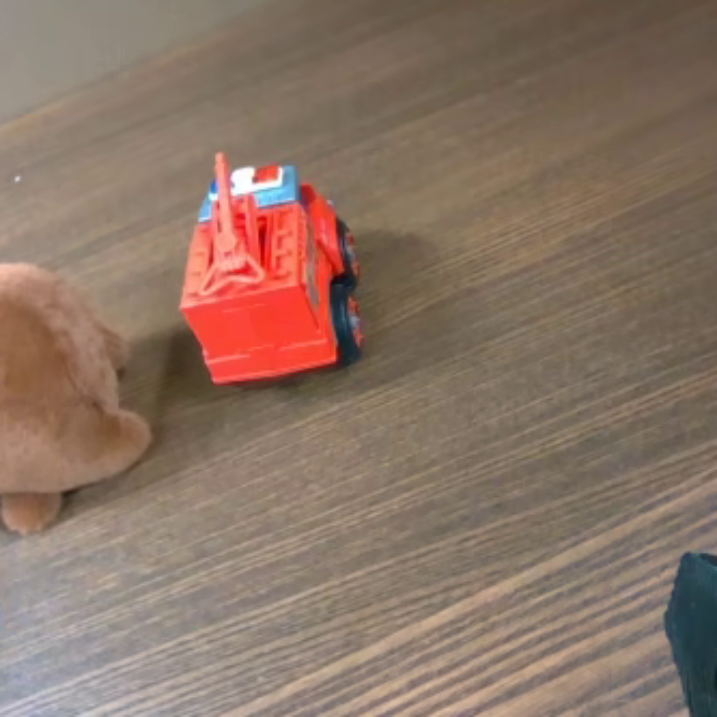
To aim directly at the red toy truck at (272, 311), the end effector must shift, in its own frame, down.
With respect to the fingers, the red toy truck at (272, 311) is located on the left.
